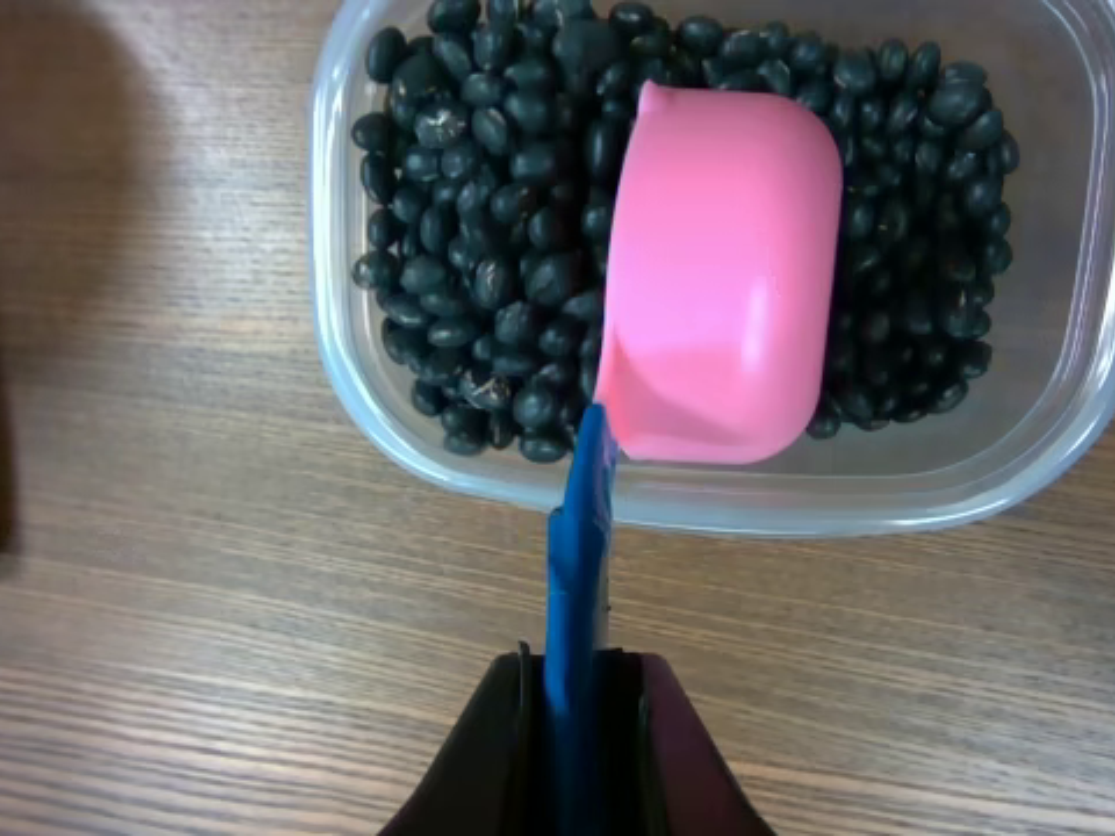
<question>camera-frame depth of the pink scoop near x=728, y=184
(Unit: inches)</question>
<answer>4.9</answer>
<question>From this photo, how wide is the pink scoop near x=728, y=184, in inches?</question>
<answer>1.5</answer>
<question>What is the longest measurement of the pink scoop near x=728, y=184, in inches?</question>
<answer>2.5</answer>
